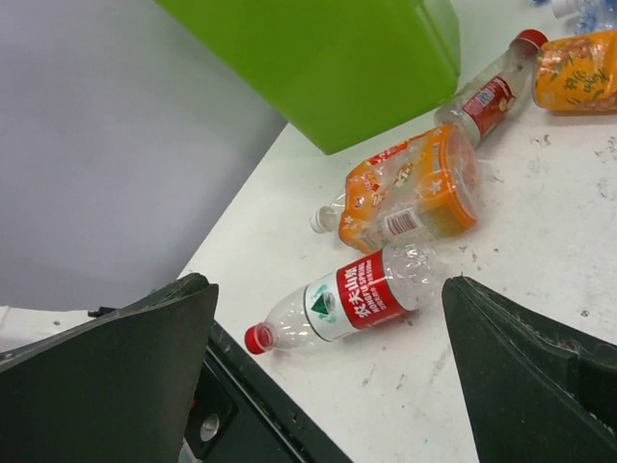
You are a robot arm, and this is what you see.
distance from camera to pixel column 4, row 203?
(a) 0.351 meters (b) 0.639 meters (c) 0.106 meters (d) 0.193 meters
b
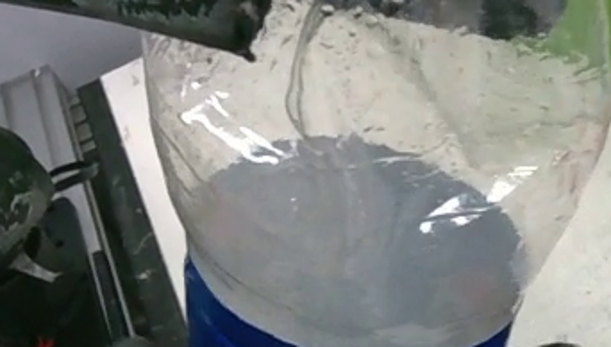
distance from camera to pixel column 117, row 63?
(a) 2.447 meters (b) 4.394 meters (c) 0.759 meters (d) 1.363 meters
c
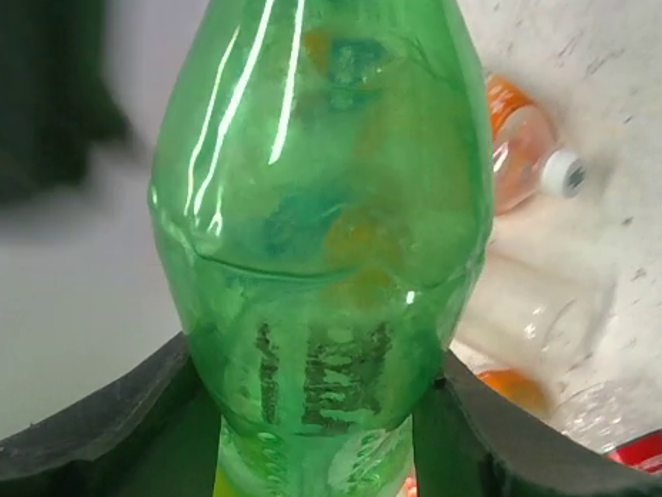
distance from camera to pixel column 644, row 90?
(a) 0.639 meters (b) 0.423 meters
b
